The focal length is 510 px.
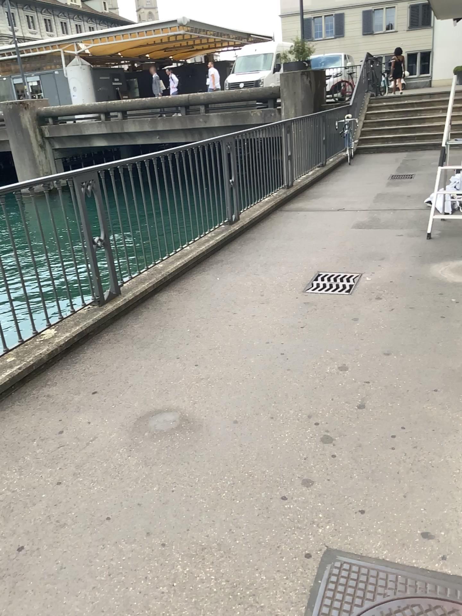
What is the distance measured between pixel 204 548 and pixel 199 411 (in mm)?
901

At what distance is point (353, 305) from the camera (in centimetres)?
388

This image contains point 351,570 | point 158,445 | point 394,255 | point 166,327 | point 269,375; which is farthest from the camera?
point 394,255

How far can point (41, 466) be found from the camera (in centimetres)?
239

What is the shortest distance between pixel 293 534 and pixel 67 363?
2.01 m

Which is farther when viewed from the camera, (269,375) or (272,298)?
(272,298)

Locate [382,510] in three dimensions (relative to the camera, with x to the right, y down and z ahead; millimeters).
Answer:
(585, 800, 1964)

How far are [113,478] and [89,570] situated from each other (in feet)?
1.55

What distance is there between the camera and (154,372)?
3.14 m

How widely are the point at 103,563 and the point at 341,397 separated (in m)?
1.44

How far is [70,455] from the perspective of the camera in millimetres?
2449

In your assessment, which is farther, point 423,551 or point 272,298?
point 272,298

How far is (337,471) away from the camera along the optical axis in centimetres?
219

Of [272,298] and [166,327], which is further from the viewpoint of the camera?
[272,298]

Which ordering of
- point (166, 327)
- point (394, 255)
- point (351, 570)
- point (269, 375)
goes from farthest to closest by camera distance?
1. point (394, 255)
2. point (166, 327)
3. point (269, 375)
4. point (351, 570)

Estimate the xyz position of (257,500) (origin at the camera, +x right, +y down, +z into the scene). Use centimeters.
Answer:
(11, 81, 207)

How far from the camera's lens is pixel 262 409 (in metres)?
2.68

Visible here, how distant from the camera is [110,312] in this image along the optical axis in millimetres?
4090

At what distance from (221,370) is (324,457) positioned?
987 mm

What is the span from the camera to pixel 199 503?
2.09 m

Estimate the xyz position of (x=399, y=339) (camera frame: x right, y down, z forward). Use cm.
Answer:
(108, 24, 326)

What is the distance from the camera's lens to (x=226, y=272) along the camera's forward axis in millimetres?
4895

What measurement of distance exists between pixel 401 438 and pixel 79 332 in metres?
2.38
